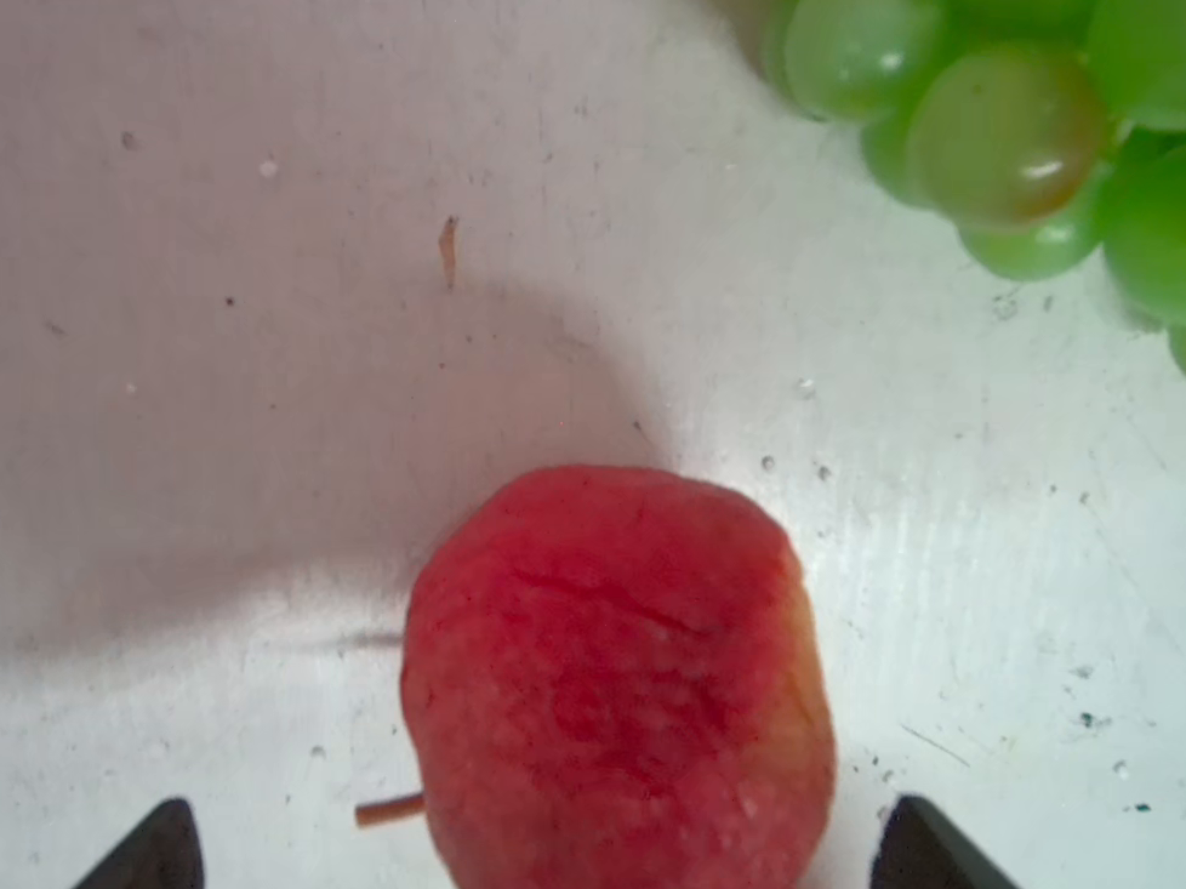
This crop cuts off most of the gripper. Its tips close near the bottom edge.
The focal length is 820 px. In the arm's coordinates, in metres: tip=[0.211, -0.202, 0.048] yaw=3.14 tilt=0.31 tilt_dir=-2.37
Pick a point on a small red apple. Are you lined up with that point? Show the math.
Small red apple: at (617, 718)
Spot straight below the gripper: (524, 861)
Error right in the image ≈ 0.008 m
Error up in the image ≈ 0.020 m
Image right, in the arm's axes = (cos(yaw), sin(yaw)) = (cos(3.14), sin(3.14)) = (-1.000, 0.002)
Image up, in the arm's axes = (-sin(yaw), cos(yaw)) = (-0.002, -1.000)
Move = error right × image right + error up × image up = 0.008 × (-1.000, 0.002) + 0.020 × (-0.002, -1.000) = (-0.008, -0.020) m
Target = tip + move = (0.211, -0.202) + (-0.008, -0.020) = (0.203, -0.222) m
Length of the move = √((-0.008)² + (-0.020)²) = 0.022 m
Lined up (within 0.02 m)? 0.022 ≥ 0.02, so no
